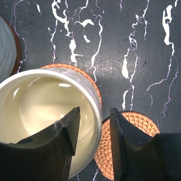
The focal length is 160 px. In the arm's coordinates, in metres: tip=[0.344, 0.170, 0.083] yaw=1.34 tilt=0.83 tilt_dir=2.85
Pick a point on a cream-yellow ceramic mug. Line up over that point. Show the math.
Cream-yellow ceramic mug: pixel (36, 98)
Spot straight below the gripper: (93, 111)
Gap right in the image ~ -0.066 m
Gap up in the image ~ 0.009 m
Image right, in the arm's axes = (cos(yaw), sin(yaw)) = (cos(1.34), sin(1.34)) = (0.229, 0.973)
Image up, in the arm's axes = (-sin(yaw), cos(yaw)) = (-0.973, 0.229)
Move = gap right * image right + gap up * image up = -0.066 * (0.229, 0.973) + 0.009 * (-0.973, 0.229) = (-0.024, -0.062) m
Target = tip + move = (0.344, 0.170) + (-0.024, -0.062) = (0.320, 0.108) m
Length of the move = sqrt((-0.024)**2 + (-0.062)**2) = 0.066 m
Lined up to begin with (within 0.02 m)? 0.066 >= 0.02, so no
